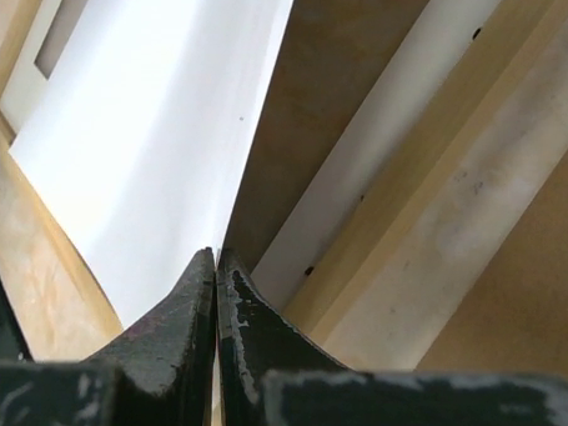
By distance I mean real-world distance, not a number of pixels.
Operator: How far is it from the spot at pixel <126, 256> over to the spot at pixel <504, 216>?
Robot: 198 mm
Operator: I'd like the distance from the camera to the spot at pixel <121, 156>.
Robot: 306 mm
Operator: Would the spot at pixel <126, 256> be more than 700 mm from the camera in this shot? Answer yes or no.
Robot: no
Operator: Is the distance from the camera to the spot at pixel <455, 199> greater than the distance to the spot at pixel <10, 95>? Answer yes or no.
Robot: no
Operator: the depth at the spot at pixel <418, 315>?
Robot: 199 mm
